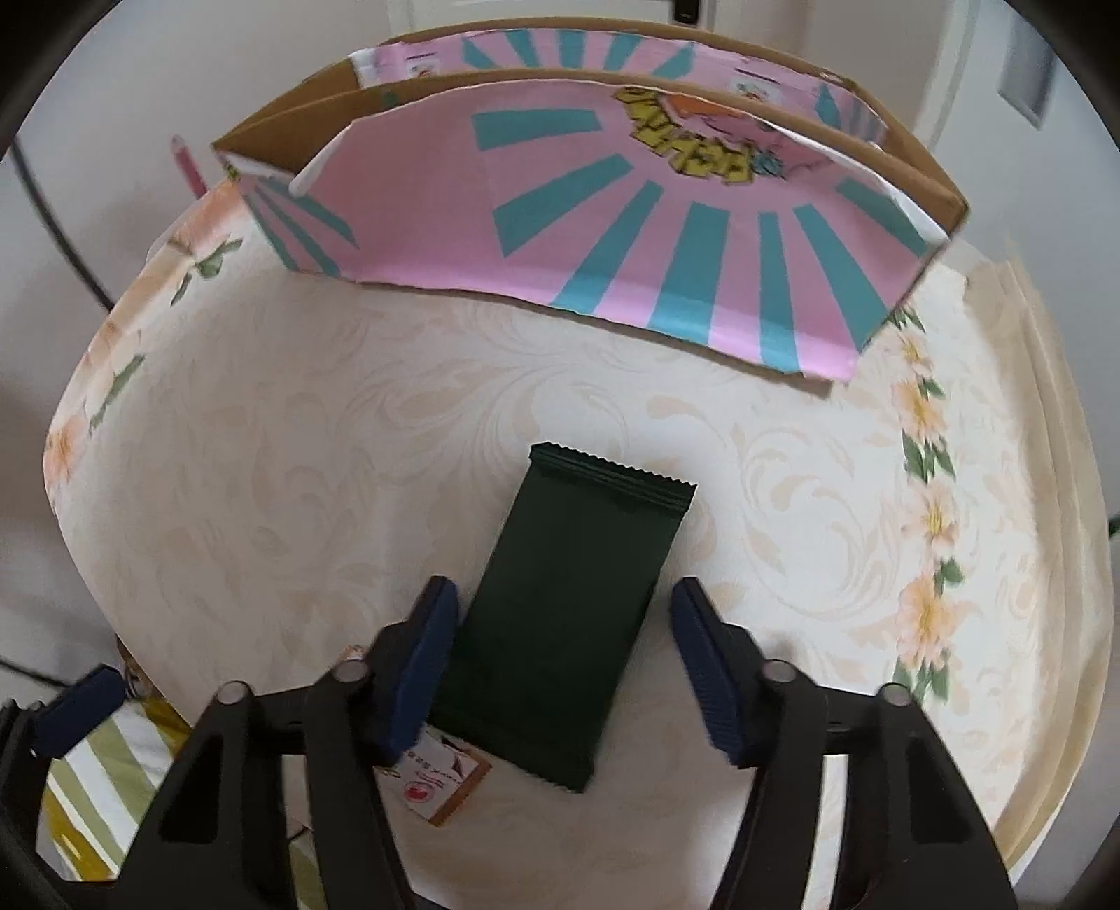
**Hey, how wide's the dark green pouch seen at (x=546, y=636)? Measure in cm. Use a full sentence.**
For the dark green pouch seen at (x=546, y=636), the width is 4.6 cm.

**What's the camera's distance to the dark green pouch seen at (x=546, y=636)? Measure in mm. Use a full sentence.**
Looking through the camera, the dark green pouch seen at (x=546, y=636) is about 111 mm away.

